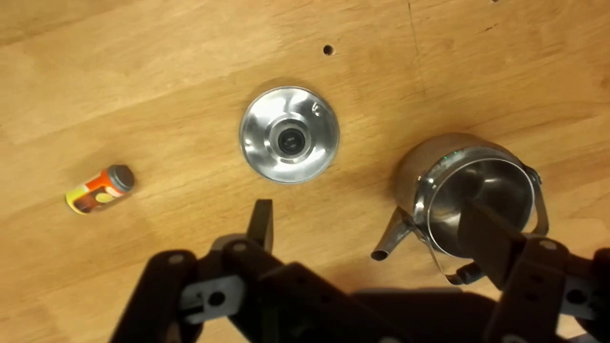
(1) Width across the small orange cylinder, please. No need to be exact.
Solution: ~1 inch
(2) Could a parallel gripper set to 8 inches close around the lid? (yes/no)
Solution: yes
(3) Tell me how far into the scene the small orange cylinder sits, measured from the camera. No need to be exact.
Solution: ~12 inches
